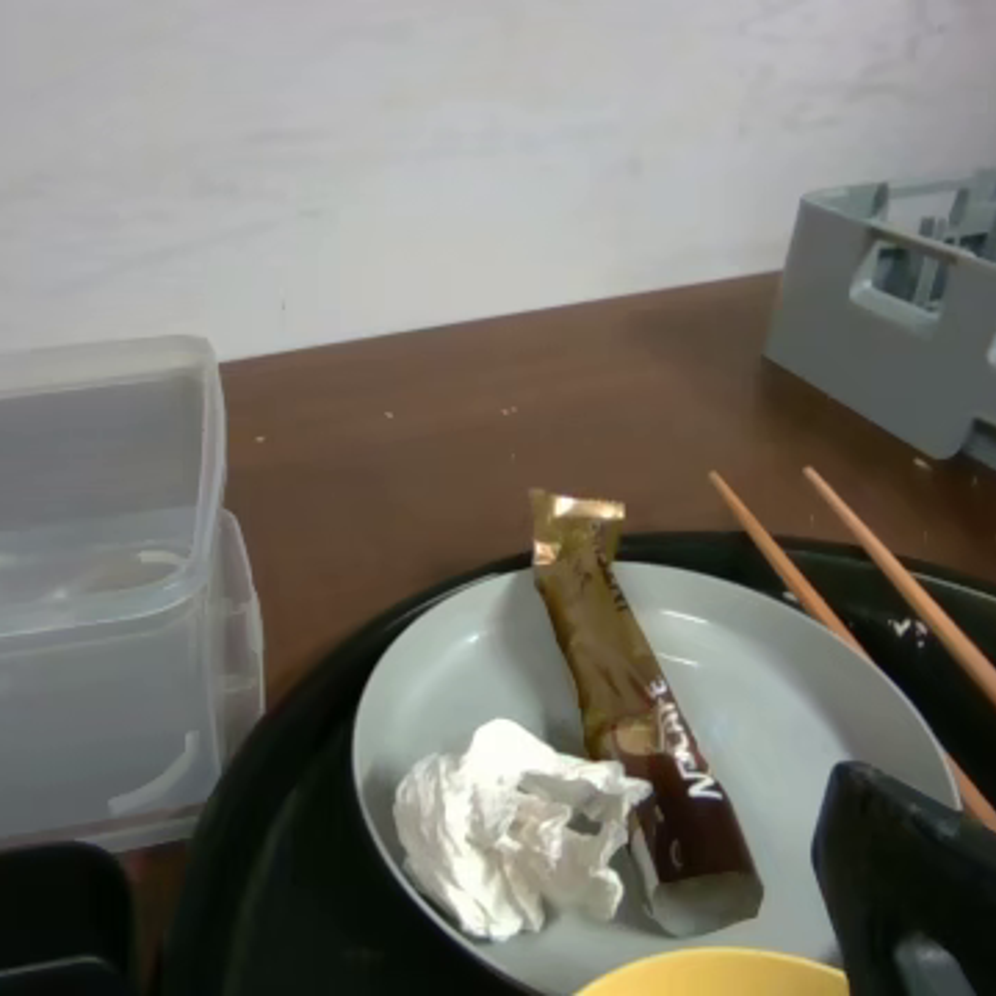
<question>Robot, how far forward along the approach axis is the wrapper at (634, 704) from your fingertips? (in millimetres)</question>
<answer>That'd be 167 mm.</answer>
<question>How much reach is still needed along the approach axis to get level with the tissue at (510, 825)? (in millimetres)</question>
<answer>Around 115 mm to go.</answer>
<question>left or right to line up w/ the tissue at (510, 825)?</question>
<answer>For the tissue at (510, 825), it's right.</answer>
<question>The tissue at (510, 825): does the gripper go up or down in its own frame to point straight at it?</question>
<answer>Go down.</answer>
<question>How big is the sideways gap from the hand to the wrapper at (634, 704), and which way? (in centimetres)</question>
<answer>Should be 8.3 cm right.</answer>
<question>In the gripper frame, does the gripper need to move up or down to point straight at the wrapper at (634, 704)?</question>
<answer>The gripper should go down.</answer>
